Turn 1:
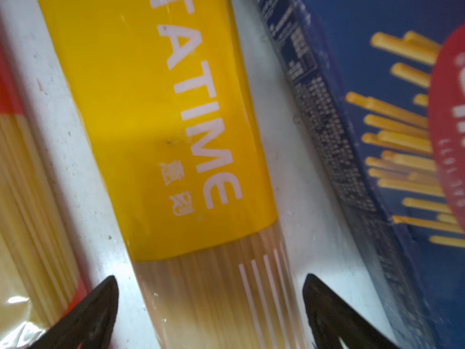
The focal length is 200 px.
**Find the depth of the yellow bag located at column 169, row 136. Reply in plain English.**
Depth: 0.074 meters.

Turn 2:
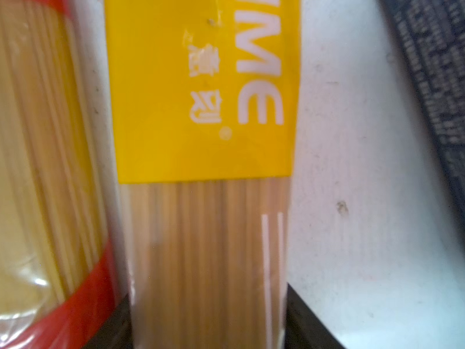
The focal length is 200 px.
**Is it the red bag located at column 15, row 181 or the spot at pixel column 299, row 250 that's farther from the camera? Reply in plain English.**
The spot at pixel column 299, row 250 sits farther back.

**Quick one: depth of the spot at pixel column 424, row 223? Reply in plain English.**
About 0.111 meters.

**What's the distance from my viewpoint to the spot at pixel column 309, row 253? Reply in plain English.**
That's 0.105 meters.

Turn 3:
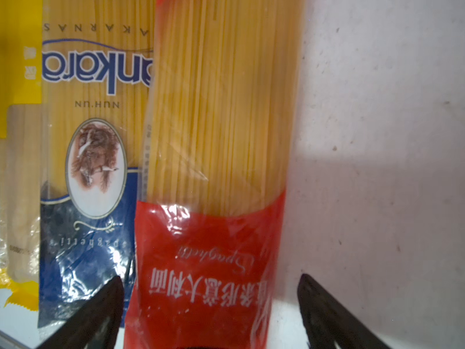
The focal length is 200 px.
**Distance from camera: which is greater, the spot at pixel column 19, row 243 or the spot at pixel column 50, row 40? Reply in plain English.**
That would be the spot at pixel column 19, row 243.

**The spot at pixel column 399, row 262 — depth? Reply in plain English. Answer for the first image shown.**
Somewhere near 0.094 meters.

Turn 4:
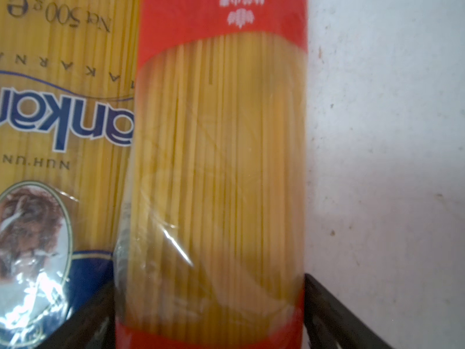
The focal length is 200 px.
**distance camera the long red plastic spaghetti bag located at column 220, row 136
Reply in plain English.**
About 0.075 meters from the camera.

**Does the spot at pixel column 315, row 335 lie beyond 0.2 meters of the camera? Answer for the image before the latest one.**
no

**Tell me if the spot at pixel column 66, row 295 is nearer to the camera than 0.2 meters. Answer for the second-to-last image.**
yes

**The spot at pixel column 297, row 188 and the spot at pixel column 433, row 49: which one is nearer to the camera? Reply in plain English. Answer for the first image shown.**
It looks like the spot at pixel column 433, row 49 is nearer.

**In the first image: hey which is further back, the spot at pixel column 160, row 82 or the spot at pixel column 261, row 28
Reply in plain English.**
The spot at pixel column 261, row 28 is the more distant one.

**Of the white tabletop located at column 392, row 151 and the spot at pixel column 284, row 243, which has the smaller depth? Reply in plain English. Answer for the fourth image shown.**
Closer: the spot at pixel column 284, row 243

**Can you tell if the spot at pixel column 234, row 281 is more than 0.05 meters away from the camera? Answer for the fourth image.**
yes

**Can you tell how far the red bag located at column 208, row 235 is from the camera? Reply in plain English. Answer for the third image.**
Roughly 0.095 meters from the viewpoint.

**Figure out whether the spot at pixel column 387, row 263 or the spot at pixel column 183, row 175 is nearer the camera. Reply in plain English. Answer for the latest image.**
The spot at pixel column 183, row 175 is nearer the lens.

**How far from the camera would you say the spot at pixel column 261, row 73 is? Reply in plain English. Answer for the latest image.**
It's about 0.080 meters away.

